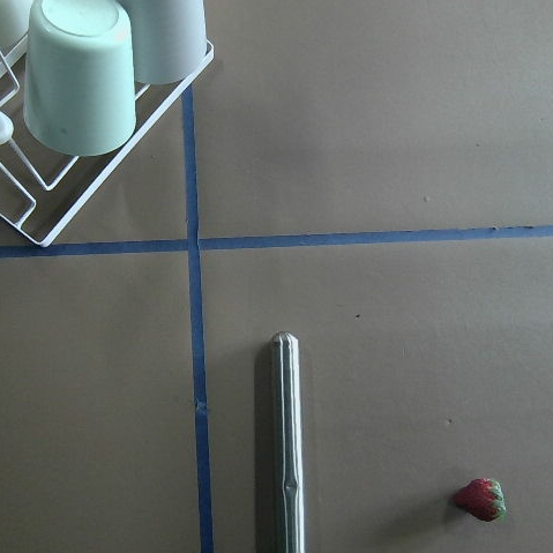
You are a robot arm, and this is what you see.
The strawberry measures 3 cm across.
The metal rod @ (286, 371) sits 43 cm from the camera.
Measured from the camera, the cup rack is 45 cm away.
